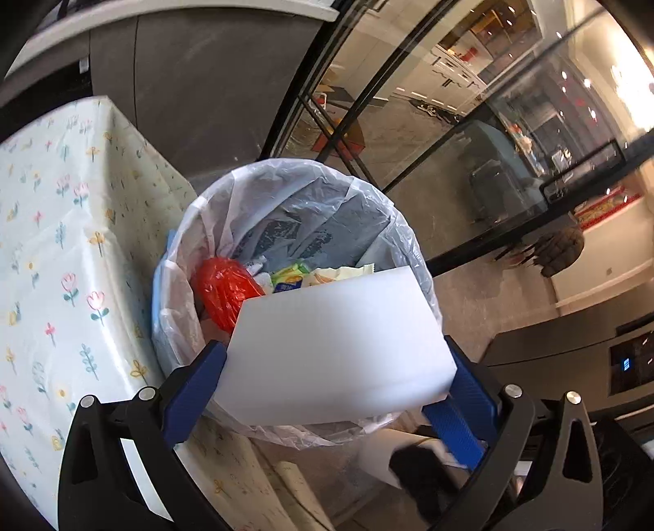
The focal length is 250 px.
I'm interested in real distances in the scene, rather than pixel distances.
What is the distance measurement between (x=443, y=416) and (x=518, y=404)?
0.07 metres

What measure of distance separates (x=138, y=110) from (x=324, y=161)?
631 mm

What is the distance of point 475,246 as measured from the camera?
51.0 centimetres

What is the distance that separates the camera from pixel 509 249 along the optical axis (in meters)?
1.80

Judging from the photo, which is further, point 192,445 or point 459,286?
point 459,286

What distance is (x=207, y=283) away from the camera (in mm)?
228

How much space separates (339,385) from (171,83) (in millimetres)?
761

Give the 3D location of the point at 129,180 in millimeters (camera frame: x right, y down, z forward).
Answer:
(-239, -102, 220)

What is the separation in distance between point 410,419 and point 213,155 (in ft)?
4.80

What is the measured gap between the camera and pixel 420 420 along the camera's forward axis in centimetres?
102.8

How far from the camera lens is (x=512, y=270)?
6.951 feet

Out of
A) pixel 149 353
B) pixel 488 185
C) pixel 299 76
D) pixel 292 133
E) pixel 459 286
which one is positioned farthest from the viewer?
pixel 459 286

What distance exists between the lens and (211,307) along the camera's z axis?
227 millimetres

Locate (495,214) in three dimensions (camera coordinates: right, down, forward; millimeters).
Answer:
(365, -111, 452)

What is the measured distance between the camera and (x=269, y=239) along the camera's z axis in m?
0.35

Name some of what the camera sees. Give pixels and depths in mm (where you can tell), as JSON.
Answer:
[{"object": "counter", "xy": [61, 228]}, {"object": "trash bin", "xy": [171, 294], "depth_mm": 139}, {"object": "clear plastic bag", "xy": [310, 196]}, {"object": "crumpled red bag", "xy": [225, 286], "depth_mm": 231}, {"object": "white block", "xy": [335, 347], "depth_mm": 102}]

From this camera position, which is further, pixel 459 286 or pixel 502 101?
pixel 459 286

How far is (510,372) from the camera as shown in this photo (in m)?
1.01
